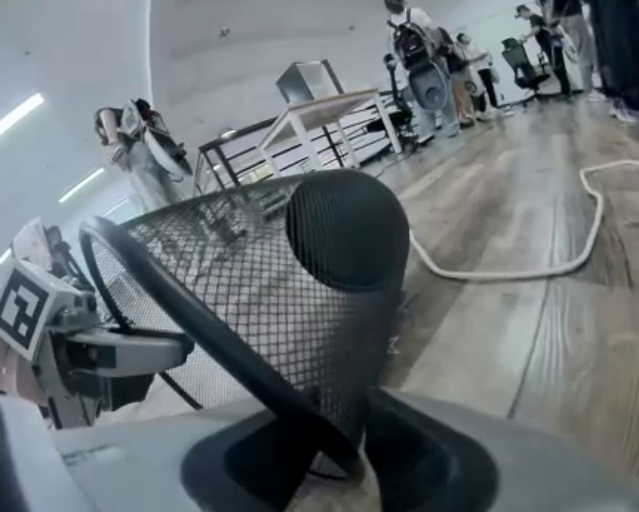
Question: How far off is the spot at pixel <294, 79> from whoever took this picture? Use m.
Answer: 1.91

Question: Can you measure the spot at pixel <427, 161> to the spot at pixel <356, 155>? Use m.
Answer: 2.29

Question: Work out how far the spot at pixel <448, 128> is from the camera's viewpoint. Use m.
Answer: 1.85

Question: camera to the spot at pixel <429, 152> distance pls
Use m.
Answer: 1.47

